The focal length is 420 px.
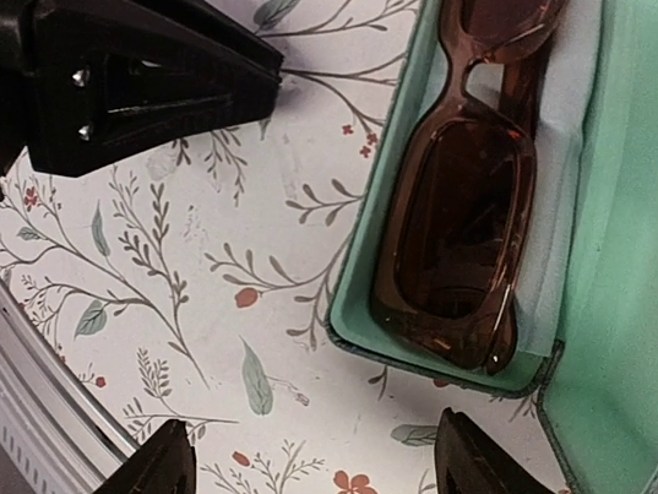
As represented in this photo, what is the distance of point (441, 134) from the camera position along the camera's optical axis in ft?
0.350

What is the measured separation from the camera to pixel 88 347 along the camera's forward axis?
0.618ft

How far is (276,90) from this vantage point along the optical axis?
0.127 metres

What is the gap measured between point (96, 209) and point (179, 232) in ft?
0.191

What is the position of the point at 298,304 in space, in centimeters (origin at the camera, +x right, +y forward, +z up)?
(-1.1, 14.9, -2.1)

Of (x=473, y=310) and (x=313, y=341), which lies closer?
(x=473, y=310)

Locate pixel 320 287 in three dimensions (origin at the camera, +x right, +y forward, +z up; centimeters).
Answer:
(-0.3, 14.6, -1.4)

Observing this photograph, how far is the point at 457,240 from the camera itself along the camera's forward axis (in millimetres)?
108

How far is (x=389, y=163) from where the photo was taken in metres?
0.111

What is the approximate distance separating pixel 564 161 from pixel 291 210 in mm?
93

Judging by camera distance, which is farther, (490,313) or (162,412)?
(162,412)

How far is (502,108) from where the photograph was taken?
0.336 feet

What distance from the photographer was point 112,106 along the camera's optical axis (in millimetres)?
127

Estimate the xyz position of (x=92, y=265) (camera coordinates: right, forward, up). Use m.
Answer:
(-0.118, 0.186, -0.010)

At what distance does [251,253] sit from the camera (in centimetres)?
15.5

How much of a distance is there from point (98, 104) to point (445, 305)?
12.2 cm

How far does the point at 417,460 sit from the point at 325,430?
0.035 m

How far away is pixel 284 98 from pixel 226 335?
95 millimetres

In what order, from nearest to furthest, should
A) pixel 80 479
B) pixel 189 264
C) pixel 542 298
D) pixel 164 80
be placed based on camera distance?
1. pixel 542 298
2. pixel 164 80
3. pixel 189 264
4. pixel 80 479

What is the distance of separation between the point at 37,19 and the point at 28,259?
181 millimetres

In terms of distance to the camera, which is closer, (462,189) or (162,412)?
(462,189)

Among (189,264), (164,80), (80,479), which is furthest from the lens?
(80,479)

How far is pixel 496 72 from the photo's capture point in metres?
0.102
